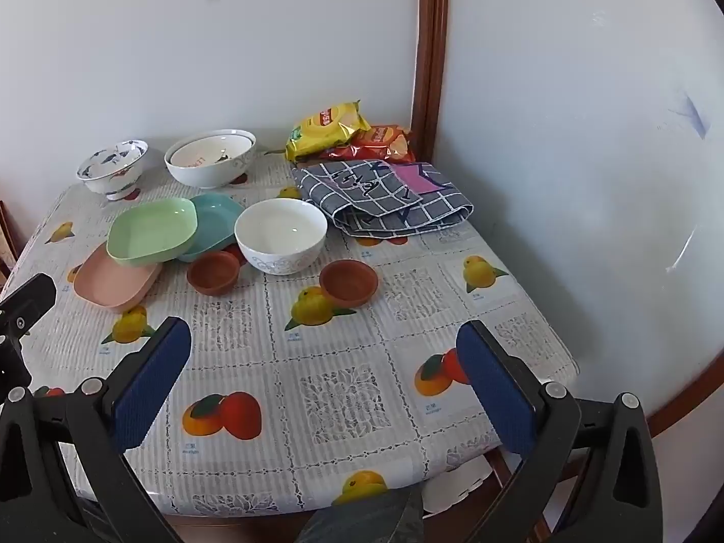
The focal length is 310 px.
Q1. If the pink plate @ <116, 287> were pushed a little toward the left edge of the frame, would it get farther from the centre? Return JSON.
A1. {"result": "yes"}

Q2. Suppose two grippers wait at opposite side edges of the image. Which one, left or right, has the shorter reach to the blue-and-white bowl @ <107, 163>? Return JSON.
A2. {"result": "left"}

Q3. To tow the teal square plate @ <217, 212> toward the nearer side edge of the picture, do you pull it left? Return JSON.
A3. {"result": "yes"}

